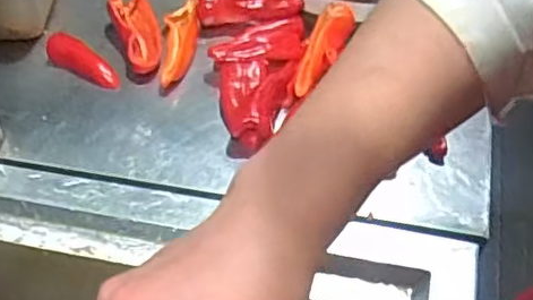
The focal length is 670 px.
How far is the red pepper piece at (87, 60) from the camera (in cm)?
78.3
